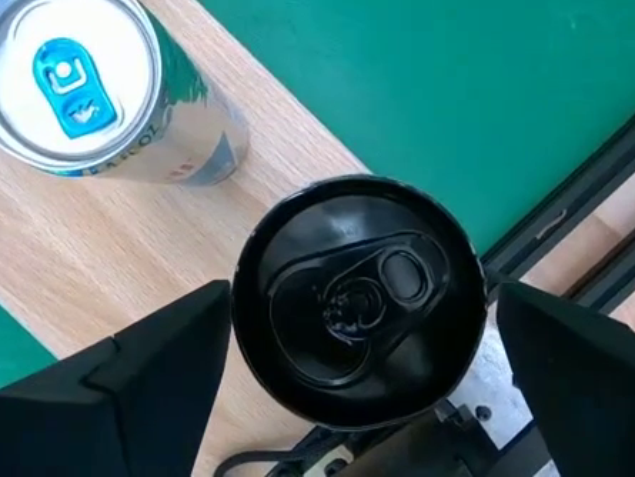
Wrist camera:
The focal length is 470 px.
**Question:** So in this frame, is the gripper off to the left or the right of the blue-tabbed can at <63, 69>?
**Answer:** right

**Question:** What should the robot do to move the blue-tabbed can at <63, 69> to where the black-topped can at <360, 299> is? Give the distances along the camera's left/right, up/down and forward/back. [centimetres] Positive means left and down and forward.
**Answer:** (-7.6, 5.7, -1.7)

